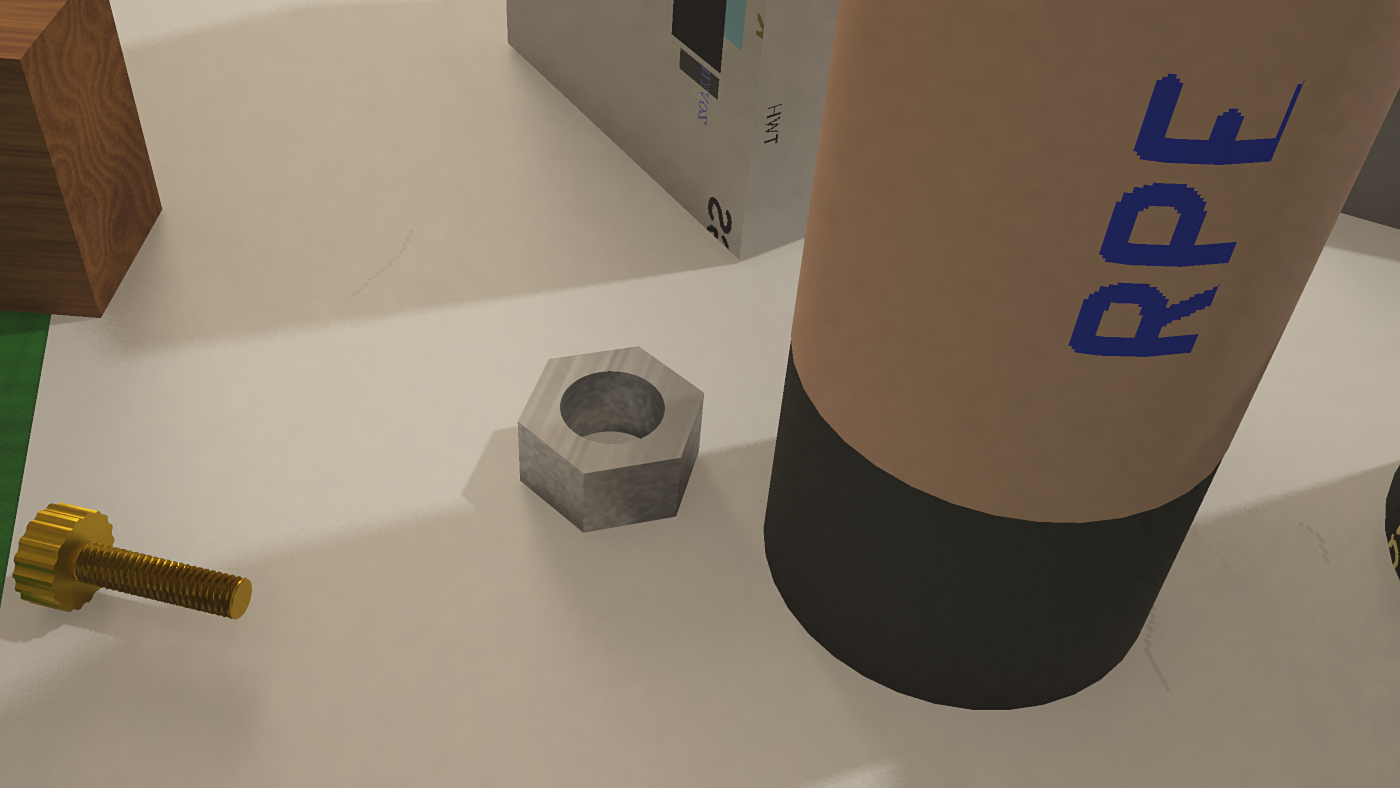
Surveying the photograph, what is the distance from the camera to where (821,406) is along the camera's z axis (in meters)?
0.173

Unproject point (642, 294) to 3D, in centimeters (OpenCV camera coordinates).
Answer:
(-1.1, -1.8, 25.2)

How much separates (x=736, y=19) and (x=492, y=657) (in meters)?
0.115

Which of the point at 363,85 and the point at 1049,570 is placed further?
the point at 363,85

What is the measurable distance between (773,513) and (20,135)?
0.430 feet

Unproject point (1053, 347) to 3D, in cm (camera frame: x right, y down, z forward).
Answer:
(3.8, -0.5, 14.5)

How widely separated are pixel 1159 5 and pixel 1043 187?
2.1 cm

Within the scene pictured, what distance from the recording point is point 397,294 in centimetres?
24.8

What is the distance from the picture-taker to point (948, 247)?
143mm

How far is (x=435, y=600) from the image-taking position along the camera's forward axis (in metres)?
0.198

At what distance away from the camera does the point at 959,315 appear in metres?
0.147

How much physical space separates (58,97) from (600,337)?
0.096 meters

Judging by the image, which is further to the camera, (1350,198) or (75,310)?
(1350,198)

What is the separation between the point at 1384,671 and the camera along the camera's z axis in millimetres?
200

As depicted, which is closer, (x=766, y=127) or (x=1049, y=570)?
(x=1049, y=570)

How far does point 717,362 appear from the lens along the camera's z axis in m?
0.240

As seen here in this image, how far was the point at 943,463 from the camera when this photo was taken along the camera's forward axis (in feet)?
0.528
